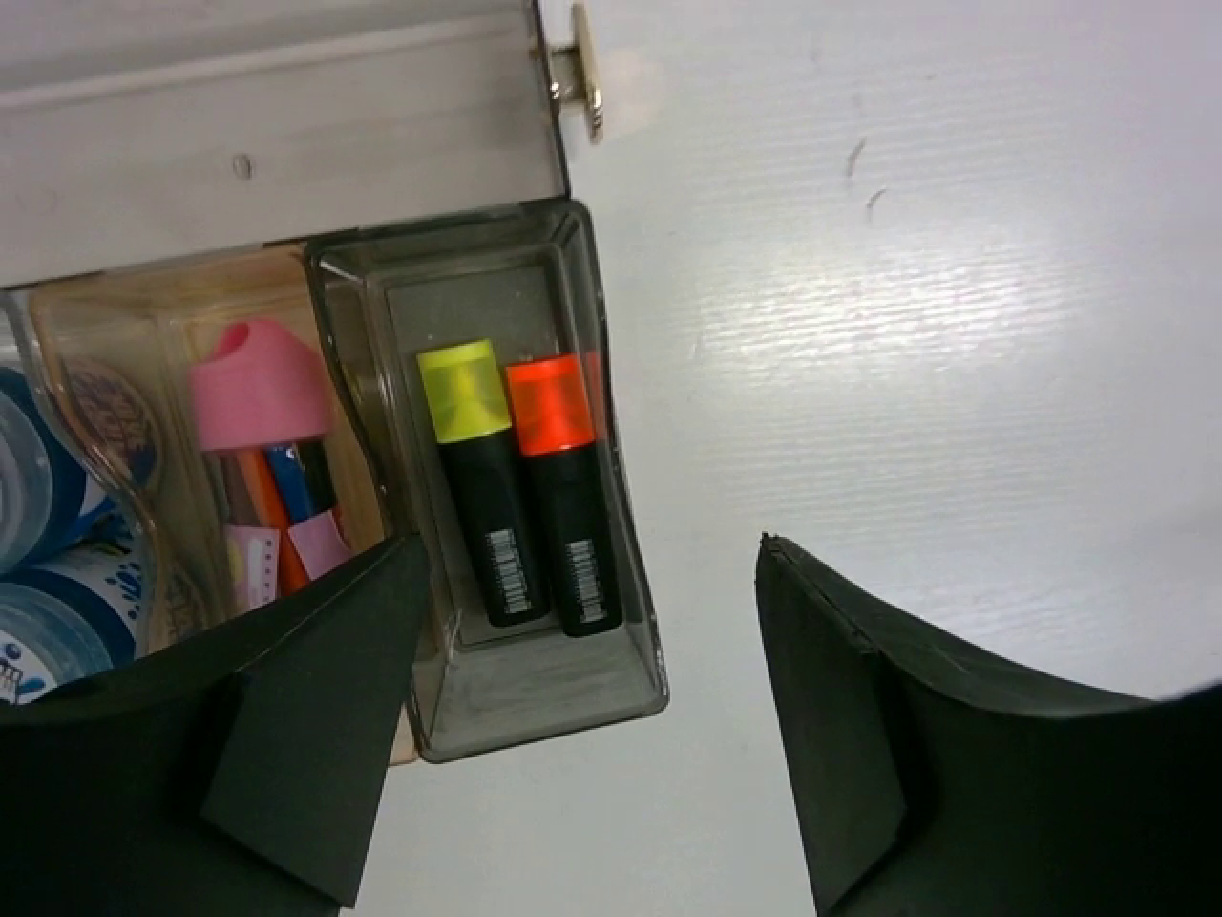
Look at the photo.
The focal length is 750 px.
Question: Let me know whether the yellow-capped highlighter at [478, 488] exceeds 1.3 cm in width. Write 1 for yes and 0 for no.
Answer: 1

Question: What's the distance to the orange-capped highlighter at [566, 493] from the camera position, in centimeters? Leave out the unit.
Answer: 26.9

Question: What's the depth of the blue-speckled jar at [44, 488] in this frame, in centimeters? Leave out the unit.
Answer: 21.6

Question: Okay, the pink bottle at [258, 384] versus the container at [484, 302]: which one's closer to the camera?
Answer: pink bottle

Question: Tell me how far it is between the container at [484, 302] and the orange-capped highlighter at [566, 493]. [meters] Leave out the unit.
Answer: 0.076

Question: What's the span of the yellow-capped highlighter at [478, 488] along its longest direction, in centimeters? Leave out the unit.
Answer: 10.3

